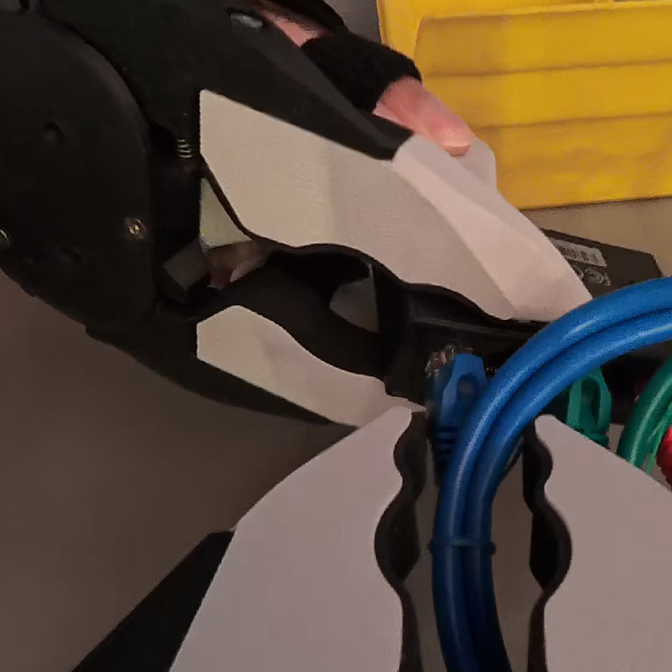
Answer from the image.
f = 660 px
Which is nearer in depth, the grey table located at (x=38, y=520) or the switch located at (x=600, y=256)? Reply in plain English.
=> Of the grey table located at (x=38, y=520) and the switch located at (x=600, y=256), the lower depth value goes to the switch.
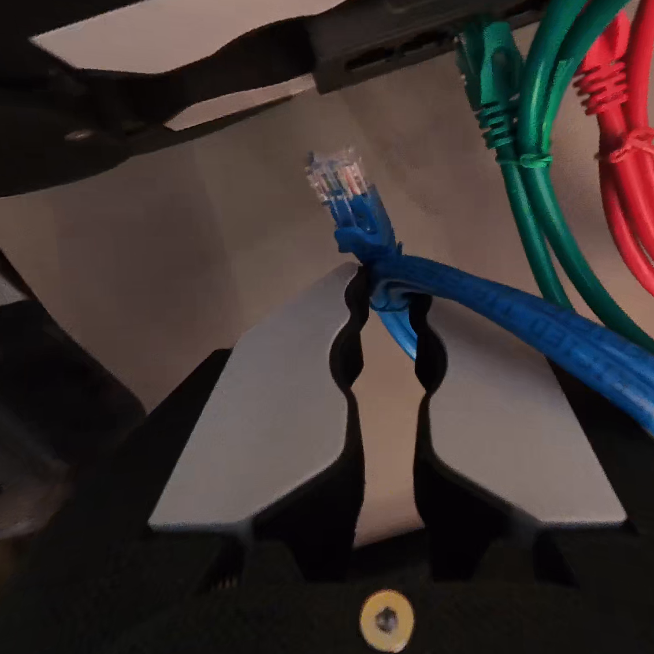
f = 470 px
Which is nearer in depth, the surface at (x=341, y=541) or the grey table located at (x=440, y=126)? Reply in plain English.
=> Of the surface at (x=341, y=541) and the grey table located at (x=440, y=126), the lower depth value goes to the grey table located at (x=440, y=126).
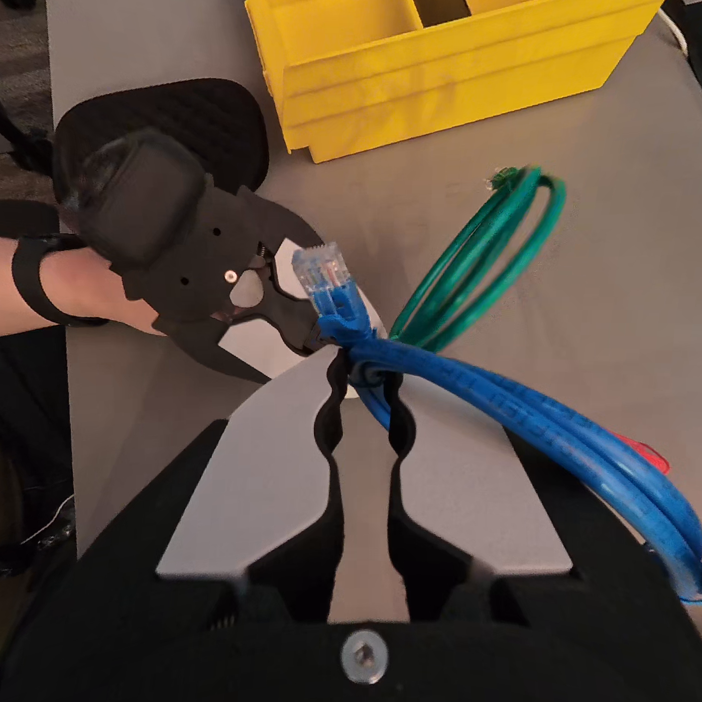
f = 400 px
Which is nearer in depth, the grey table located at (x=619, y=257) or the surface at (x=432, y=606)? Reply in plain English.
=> Of the grey table located at (x=619, y=257) and the surface at (x=432, y=606), the lower depth value goes to the surface at (x=432, y=606).
